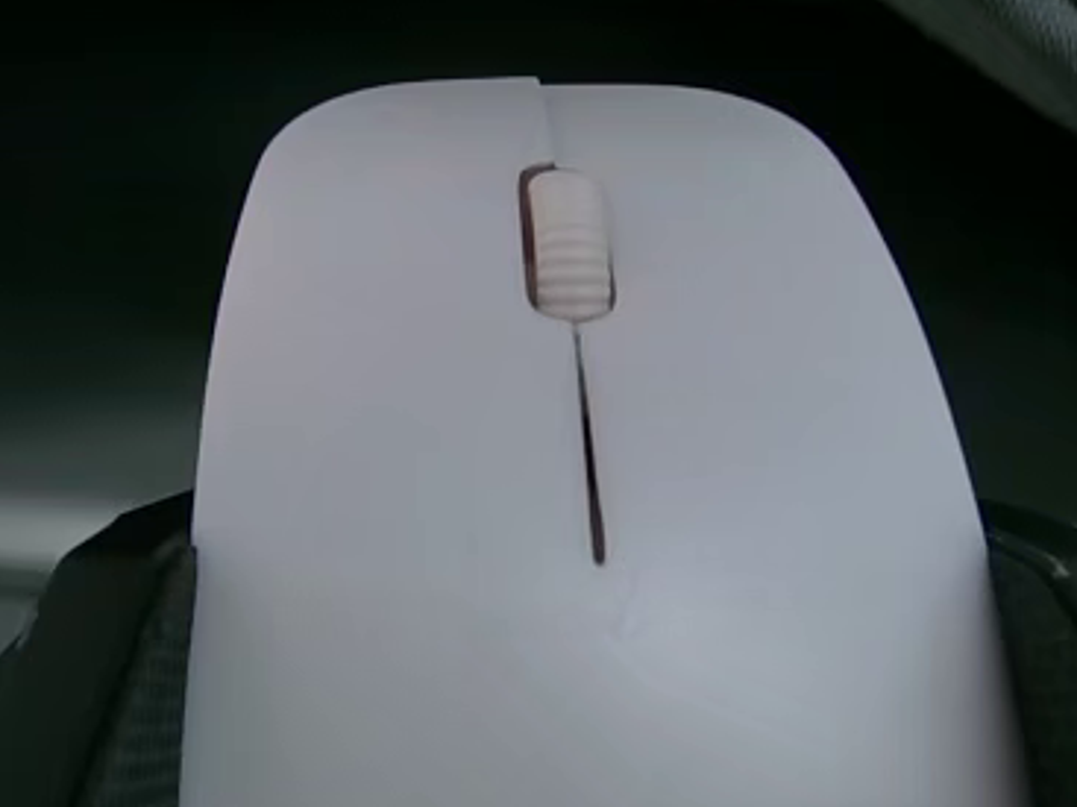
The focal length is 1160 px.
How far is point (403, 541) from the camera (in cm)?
8.0
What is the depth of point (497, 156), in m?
0.101
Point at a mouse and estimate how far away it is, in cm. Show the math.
Location: (600, 770)
Edge pixels: (198, 592), (987, 592)
Apparent span = 987 - 198 = 789 px
Real span ~ 5.4 cm
Distance from the camera = focal length * real span / apparent span = 1160 * 5.4 / 789 = 7.9 cm
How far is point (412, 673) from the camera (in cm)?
7.6
